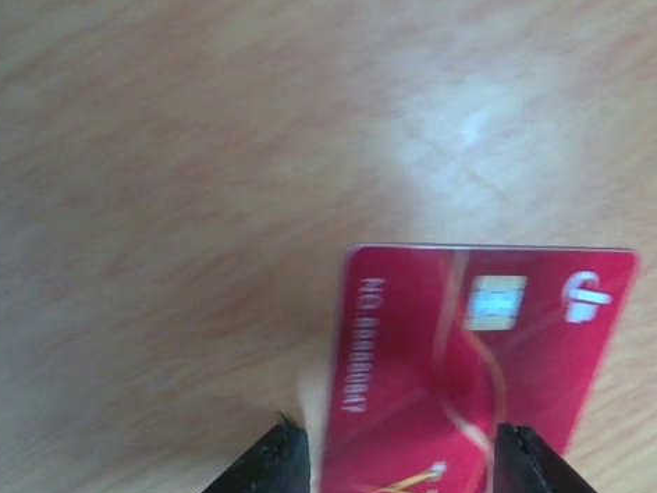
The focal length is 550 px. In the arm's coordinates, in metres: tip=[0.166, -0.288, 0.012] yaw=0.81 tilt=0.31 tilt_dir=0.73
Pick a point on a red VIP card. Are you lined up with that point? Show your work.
Red VIP card: pixel (462, 341)
Going straight down, the gripper lands at: (391, 429)
Offset right in the image ≈ 0.013 m
Offset up in the image ≈ 0.018 m
Image right, in the arm's axes = (cos(yaw), sin(yaw)) = (cos(0.81), sin(0.81)) = (0.689, 0.724)
Image up, in the arm's axes = (-sin(yaw), cos(yaw)) = (-0.724, 0.689)
Move = offset right × image right + offset up × image up = 0.013 × (0.689, 0.724) + 0.018 × (-0.724, 0.689) = (-0.004, 0.022) m
New position = tip + move = (0.166, -0.288) + (-0.004, 0.022) = (0.162, -0.266) m
Distance to move = √((-0.004)² + 0.022²) = 0.022 m
Lined up (within 0.02 m)? 0.022 ≥ 0.02, so no
